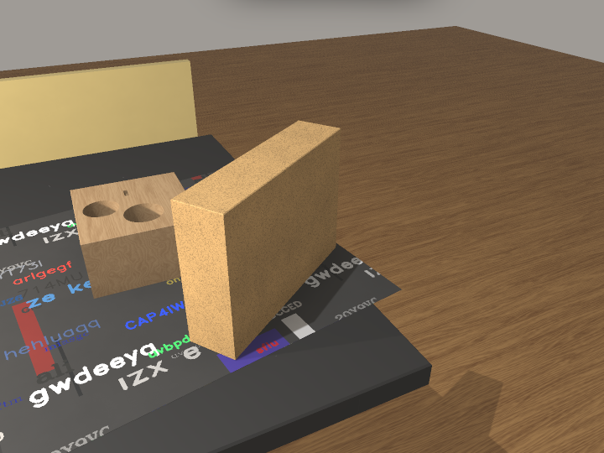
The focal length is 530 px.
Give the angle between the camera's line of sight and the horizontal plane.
31 deg
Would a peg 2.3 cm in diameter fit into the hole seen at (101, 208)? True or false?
true
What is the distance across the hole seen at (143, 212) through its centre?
4.6 cm
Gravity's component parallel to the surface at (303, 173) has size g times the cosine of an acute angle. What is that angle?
0 deg
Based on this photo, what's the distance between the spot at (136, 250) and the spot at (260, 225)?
17.6 cm
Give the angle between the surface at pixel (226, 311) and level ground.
90 deg
